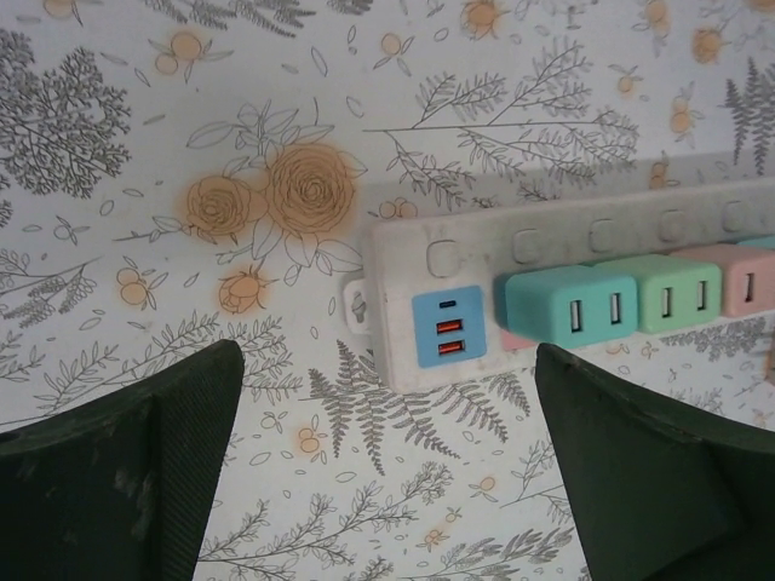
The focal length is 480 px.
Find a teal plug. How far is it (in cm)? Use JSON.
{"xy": [569, 308], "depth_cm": 17.8}
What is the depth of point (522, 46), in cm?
23.7
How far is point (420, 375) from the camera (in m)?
0.216
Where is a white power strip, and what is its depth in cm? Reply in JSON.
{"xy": [424, 254], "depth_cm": 20.7}
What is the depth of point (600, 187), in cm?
26.1
